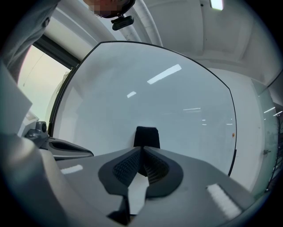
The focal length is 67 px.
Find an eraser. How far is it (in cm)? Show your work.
Position in the image: (147, 135)
Opposite edges: (135, 136), (159, 137)
Size in the image = √((159 − 135)² + (137 − 136)²) = 24 px
True size ≈ 6.0 cm
Depth = focal length × true size / size in the image = 67 × 6.0 / 24 = 16.8 cm
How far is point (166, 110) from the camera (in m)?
0.218
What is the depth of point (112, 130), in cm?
18.6
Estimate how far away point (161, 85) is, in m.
0.241
